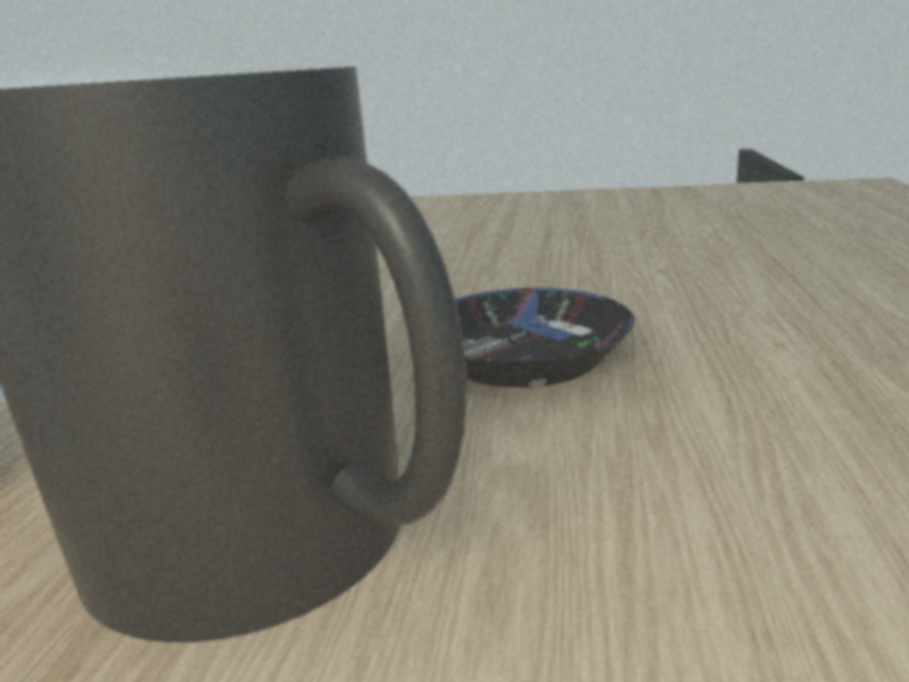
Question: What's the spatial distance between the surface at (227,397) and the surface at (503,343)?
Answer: 18 centimetres

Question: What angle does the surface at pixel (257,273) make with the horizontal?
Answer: 90°

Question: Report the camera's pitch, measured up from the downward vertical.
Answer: 69°

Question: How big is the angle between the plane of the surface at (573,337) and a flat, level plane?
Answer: 0°

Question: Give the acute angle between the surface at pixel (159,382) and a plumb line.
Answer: 1°

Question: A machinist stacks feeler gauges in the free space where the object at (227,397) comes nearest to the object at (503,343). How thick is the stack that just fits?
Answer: 5 centimetres

